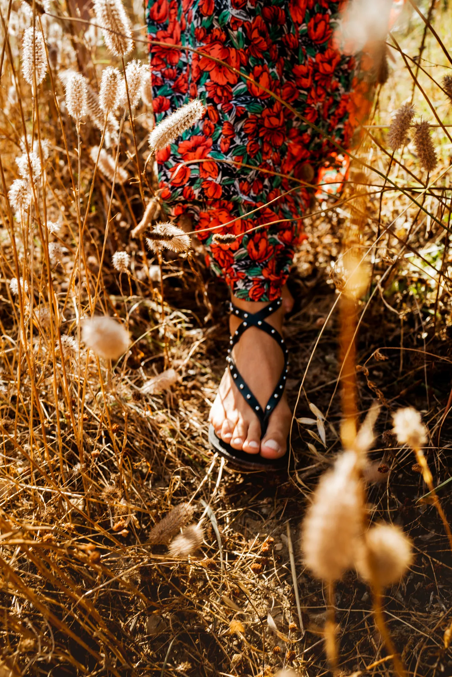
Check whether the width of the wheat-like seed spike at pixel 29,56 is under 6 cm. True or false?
True
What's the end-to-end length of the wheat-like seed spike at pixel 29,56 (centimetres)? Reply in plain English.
The longest measurement of the wheat-like seed spike at pixel 29,56 is around 5.4 cm.
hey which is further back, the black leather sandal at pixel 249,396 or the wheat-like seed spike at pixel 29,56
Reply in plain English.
From the camera's viewpoint, the farther of the black leather sandal at pixel 249,396 and the wheat-like seed spike at pixel 29,56 is the black leather sandal.
